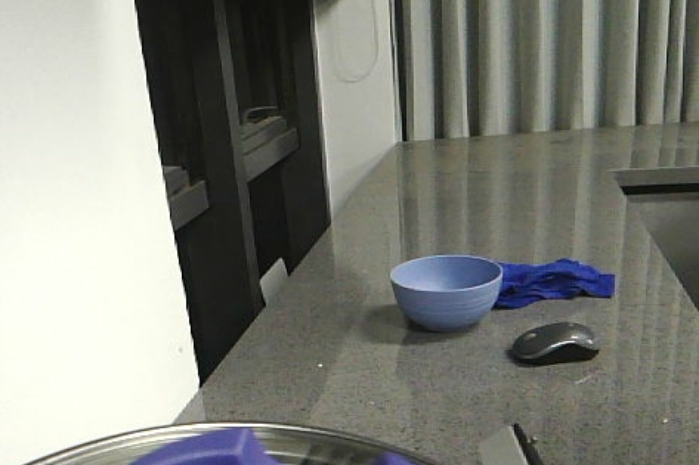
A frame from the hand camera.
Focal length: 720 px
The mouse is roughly 0.04 m across.
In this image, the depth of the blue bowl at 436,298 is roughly 0.90 m.
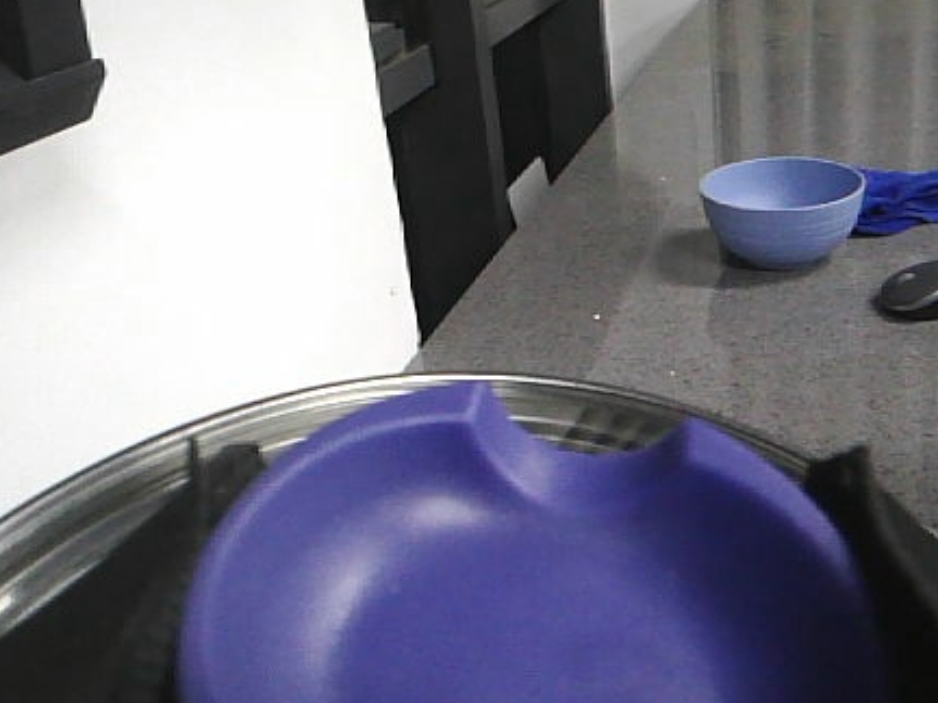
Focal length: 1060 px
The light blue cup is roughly 0.13 m across.
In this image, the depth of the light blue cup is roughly 0.89 m.
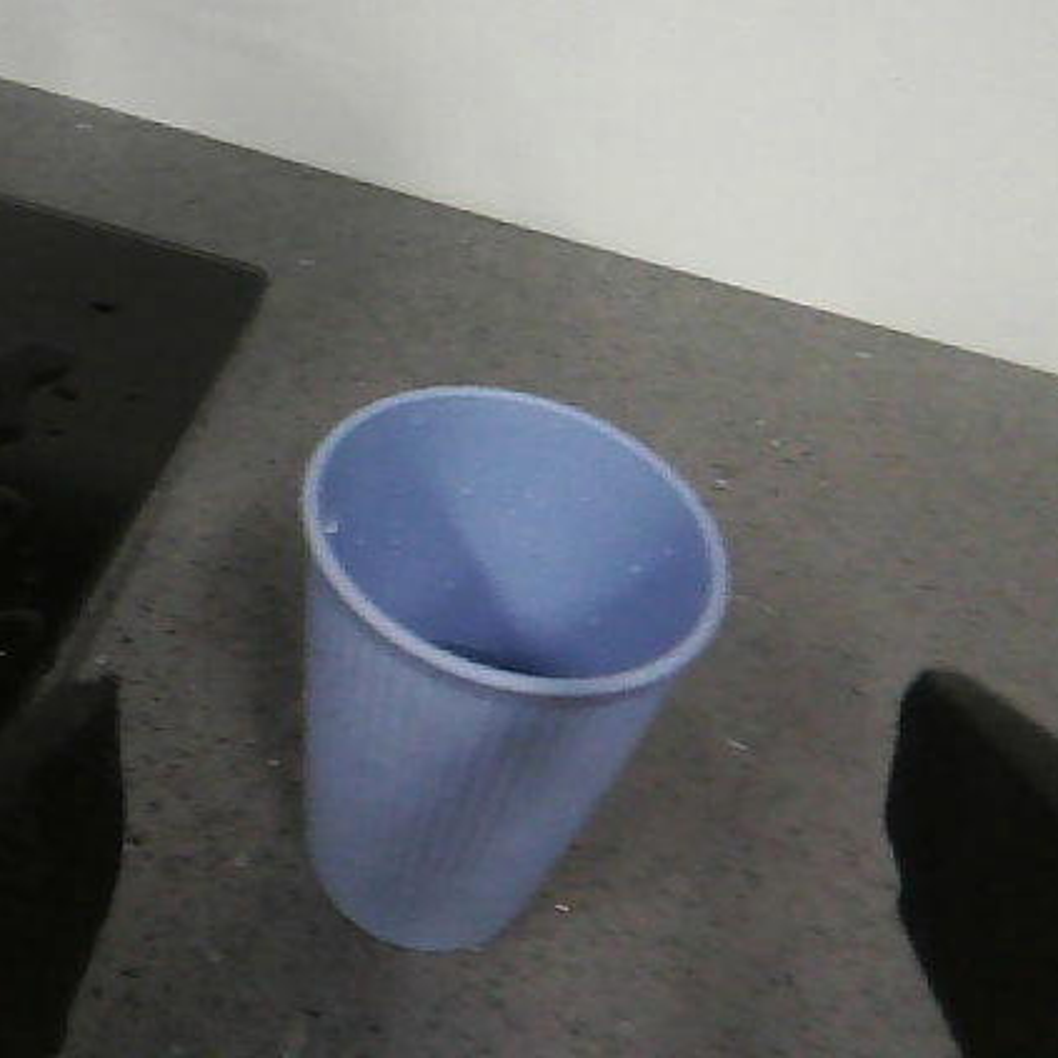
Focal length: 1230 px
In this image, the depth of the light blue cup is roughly 0.29 m.
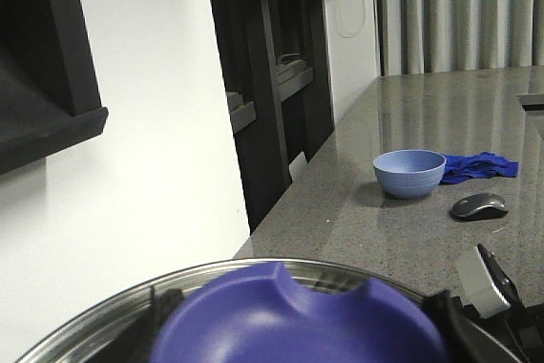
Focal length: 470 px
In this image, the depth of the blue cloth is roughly 1.02 m.
